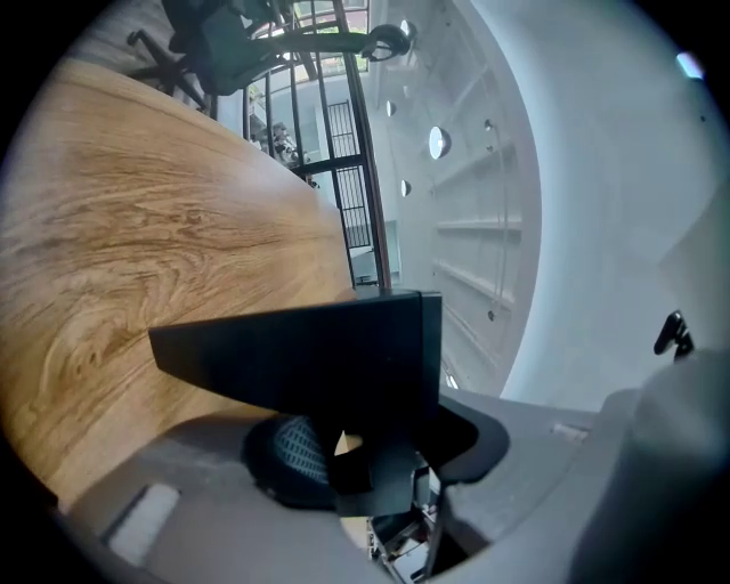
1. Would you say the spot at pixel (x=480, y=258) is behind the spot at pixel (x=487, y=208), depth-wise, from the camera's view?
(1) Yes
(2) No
(1) Yes
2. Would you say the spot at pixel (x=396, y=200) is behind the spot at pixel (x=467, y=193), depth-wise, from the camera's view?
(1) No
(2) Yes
(2) Yes
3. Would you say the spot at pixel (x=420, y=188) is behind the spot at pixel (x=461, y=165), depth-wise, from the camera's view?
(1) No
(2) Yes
(2) Yes
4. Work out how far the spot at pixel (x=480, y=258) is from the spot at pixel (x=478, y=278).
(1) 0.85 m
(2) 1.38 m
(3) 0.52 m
(3) 0.52 m
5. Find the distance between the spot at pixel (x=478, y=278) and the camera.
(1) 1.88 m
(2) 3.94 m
(2) 3.94 m
